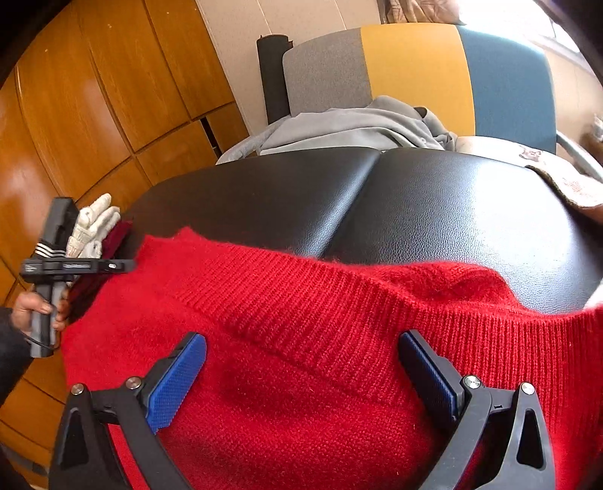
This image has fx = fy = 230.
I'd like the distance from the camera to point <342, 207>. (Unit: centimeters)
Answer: 24.8 cm
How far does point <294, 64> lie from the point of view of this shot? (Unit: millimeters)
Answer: 733 mm
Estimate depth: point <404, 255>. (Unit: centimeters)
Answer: 17.5 cm
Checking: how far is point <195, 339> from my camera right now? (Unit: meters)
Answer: 0.108 m
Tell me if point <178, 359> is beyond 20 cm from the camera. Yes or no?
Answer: no
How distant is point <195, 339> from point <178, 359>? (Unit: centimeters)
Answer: 2.1 cm
